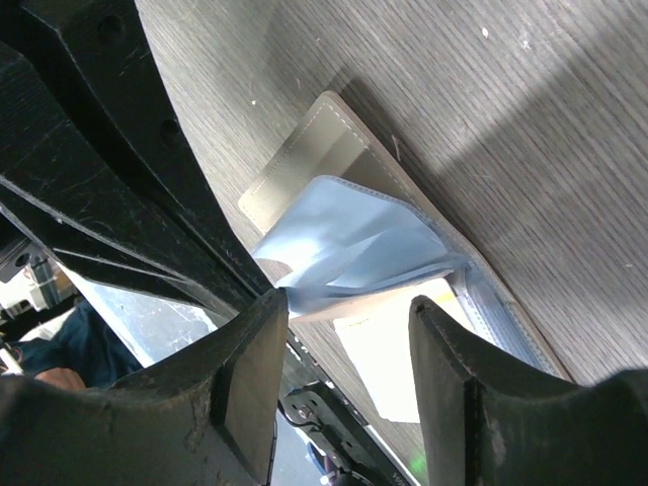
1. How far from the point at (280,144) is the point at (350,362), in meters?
0.143 m
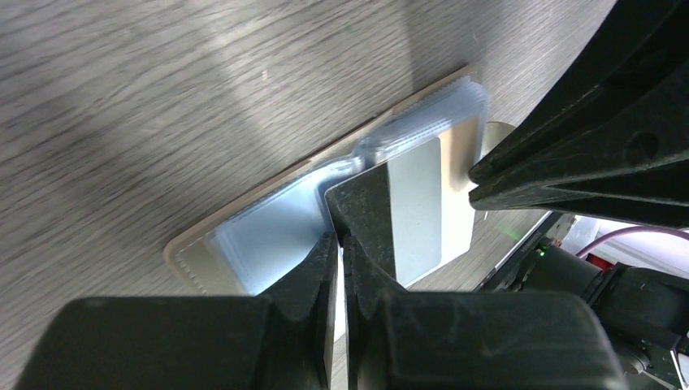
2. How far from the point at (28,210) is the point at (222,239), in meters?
0.052 m
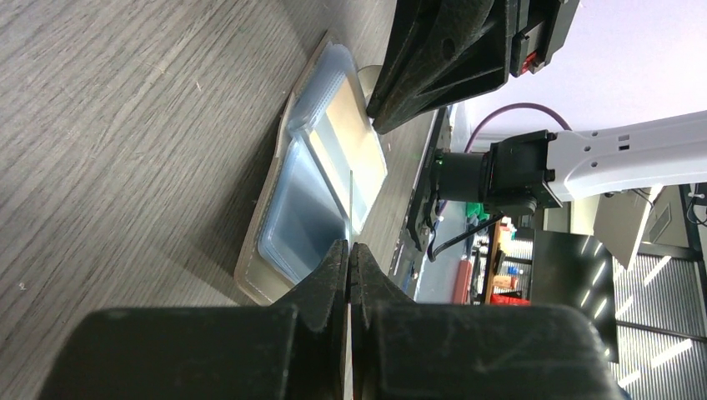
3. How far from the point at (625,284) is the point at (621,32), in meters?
3.828 m
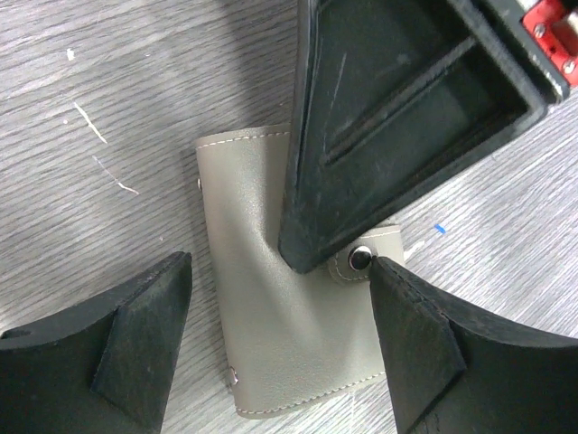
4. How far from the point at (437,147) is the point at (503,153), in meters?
0.138 m
